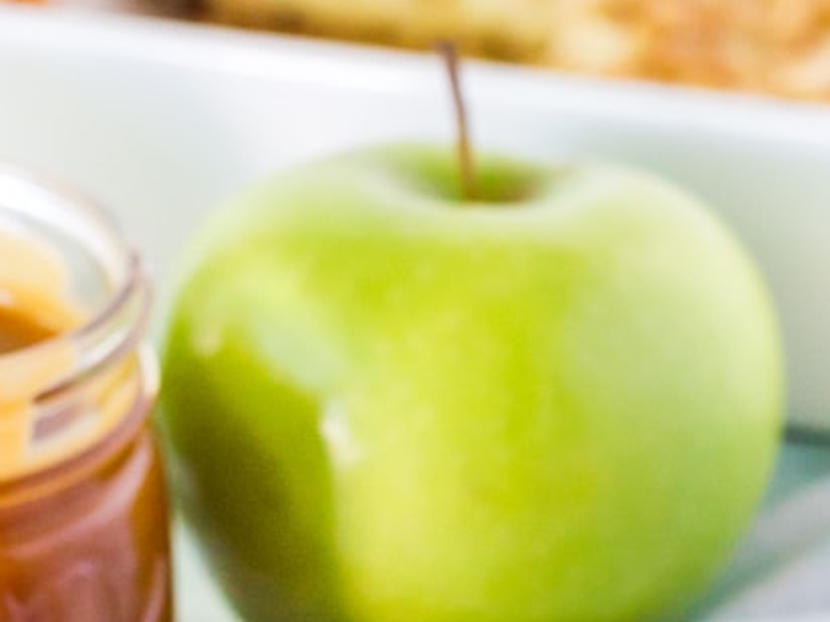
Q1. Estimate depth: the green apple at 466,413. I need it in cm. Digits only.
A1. 54.7

